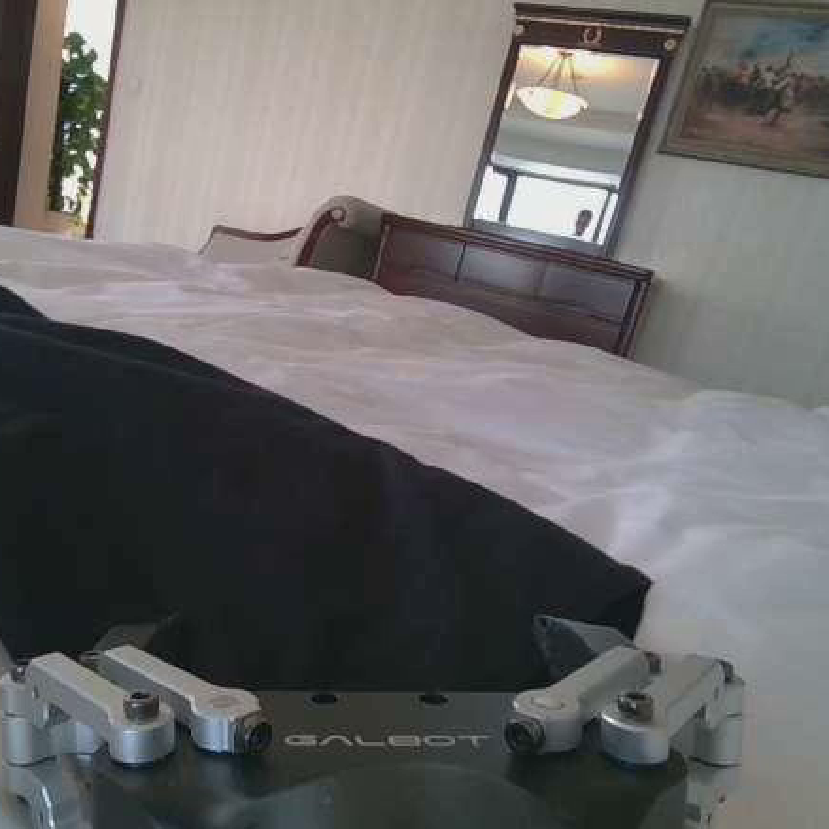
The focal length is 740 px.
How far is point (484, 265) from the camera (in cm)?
307.1
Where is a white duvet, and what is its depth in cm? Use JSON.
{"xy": [784, 542], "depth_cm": 37.0}
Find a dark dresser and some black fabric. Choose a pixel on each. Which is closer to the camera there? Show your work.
Dark dresser: at (558, 293), depth ≈ 295.1 cm
Black fabric: at (101, 480), depth ≈ 26.4 cm
Comparison: 26.4 < 295.1
Answer: black fabric
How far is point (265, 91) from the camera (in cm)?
390.0
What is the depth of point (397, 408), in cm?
54.3
